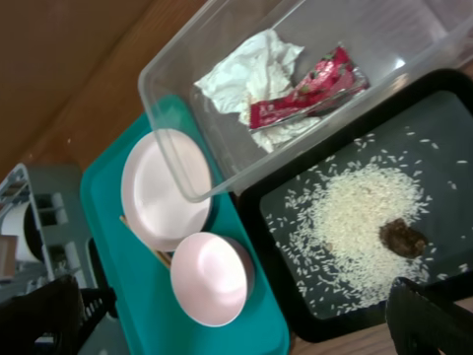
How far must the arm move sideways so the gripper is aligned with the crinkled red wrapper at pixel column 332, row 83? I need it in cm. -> 10.7 cm to the right
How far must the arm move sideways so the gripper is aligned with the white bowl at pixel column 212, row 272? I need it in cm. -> 3.1 cm to the left
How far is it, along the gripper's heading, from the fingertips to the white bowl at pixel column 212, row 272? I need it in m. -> 0.286 m
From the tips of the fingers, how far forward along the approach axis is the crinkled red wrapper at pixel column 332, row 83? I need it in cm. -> 29.0 cm
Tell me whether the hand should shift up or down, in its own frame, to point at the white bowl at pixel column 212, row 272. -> down
